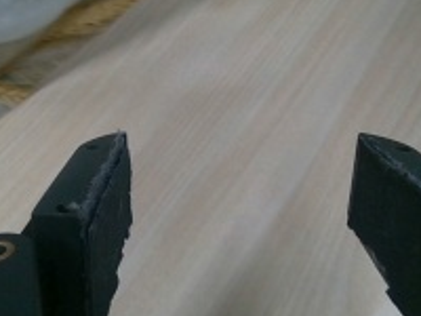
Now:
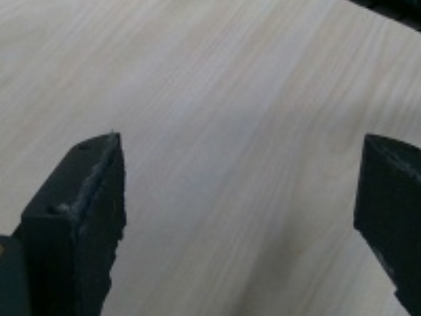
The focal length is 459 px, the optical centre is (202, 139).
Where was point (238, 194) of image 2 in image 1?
[295, 237]
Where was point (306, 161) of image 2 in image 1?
hidden
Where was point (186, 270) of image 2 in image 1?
out of view
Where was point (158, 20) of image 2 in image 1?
[203, 18]
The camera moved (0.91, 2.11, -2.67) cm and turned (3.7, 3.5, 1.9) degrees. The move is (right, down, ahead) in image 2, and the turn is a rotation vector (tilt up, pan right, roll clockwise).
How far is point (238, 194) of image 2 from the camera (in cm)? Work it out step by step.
In image 1: (295, 237)
Lens distortion: small
Without the rotation = (295, 237) rotated by (-3.7, -3.5, -1.9) degrees = (271, 265)
Disparity in y = 265 - 194 = 71 px
Pixels from centre = 265 - 139 = 126 px
Depth = (focal length * move down - pixels from centre * move ahead) / disparity = (459 * 2.11 - 126 * (-2.67)) / 71 = (968.49 - (-336.42)) / 71 = 1304.91 / 71 = 18.4 cm
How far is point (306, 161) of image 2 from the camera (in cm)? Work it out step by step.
In image 1: hidden, so can't triangulate
Estimated depth ~ 19.4 cm
